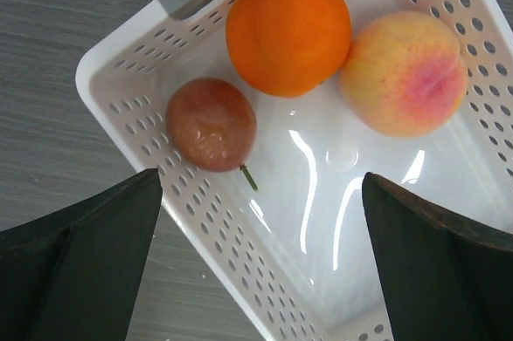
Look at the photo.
Q: How much distance separates the camera from the brownish-red fruit located at (x=210, y=115)? In cm, please. Return JSON.
A: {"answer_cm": 21.1}
Q: How far laterally do the gripper fingers have to travel to be aligned with the orange fruit located at (x=287, y=28)? In cm, please. Return JSON. Count right as positive.
A: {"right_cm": 1.4}
Q: Do we move right or left to line up with the basket located at (x=287, y=248)? Return JSON.
A: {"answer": "right"}
Q: What is the lateral distance, with direction, from the gripper tips to the brownish-red fruit located at (x=210, y=115)? In cm, please. Return JSON. Positive means right.
A: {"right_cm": -3.2}
Q: How far must I push the gripper forward so the fingertips line up with the basket located at (x=287, y=248)? In cm, please. Return JSON.
A: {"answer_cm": 2.8}
Q: Along the gripper's pointing direction, how far is the fingertip plane from the orange fruit located at (x=287, y=28)? In cm, please. Return JSON.
A: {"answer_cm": 8.0}
